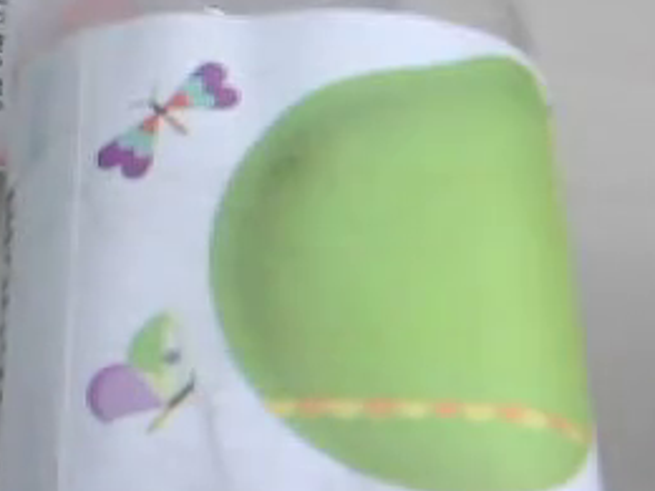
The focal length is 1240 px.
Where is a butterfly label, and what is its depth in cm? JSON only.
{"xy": [129, 154], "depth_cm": 10.6}
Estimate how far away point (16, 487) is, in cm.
10.2
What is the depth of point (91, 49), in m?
0.112
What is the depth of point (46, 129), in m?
0.112
